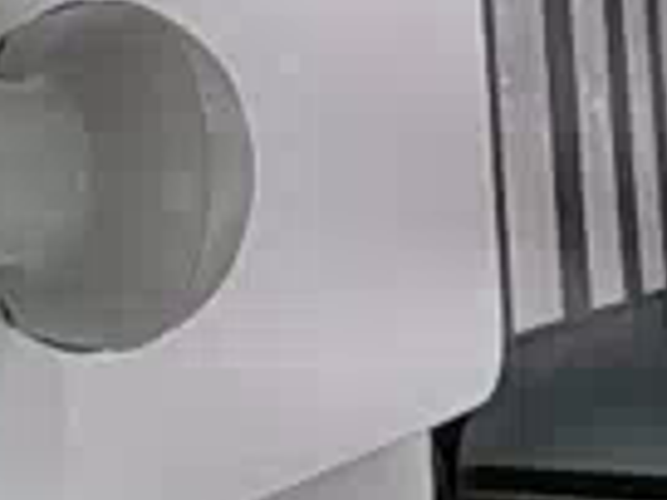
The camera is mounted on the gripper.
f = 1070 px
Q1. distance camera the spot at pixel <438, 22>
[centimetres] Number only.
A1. 51.0

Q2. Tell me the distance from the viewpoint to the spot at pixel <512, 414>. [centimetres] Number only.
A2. 312.9

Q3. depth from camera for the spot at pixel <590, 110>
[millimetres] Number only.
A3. 4145

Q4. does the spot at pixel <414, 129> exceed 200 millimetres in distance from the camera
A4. Yes

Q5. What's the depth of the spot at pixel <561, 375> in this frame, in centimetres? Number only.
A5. 360.9

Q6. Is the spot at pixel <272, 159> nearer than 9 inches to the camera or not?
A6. No

